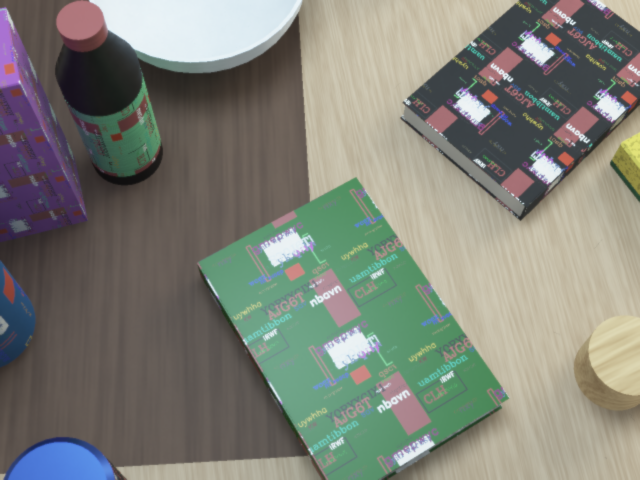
- If you measured straight from the bottle located at (106, 96) to the book located at (350, 337) with a ruler, what would you get?
a. 6.9 centimeters
b. 23.5 centimeters
c. 12.7 centimeters
- b
- Please tell me the depth of point (523, 3) as seen from the camera.
a. 153.7 centimeters
b. 42.9 centimeters
c. 22.7 centimeters
d. 81.2 centimeters
- d
- Could you estimate how far the bottle located at (106, 96) is from the camera?
a. 116.6 centimeters
b. 65.6 centimeters
c. 36.9 centimeters
- b
- does the book located at (350, 337) exceed 90 centimeters in distance from the camera
a. Yes
b. No
- b
- Does point (247, 255) sit beyond the 170 centimeters mark from the camera?
a. No
b. Yes
- a
- Could you tell me how far apart point (77, 176) and point (523, 3) really are?
a. 19.1 centimeters
b. 38.9 centimeters
c. 4.6 centimeters
d. 9.4 centimeters
- b
- Depth reading at point (603, 138)?
a. 155.2 centimeters
b. 55.5 centimeters
c. 78.2 centimeters
d. 110.2 centimeters
- c
- distance from point (603, 138) to point (94, 0)?
a. 20.1 centimeters
b. 9.7 centimeters
c. 4.7 centimeters
d. 41.7 centimeters
- d
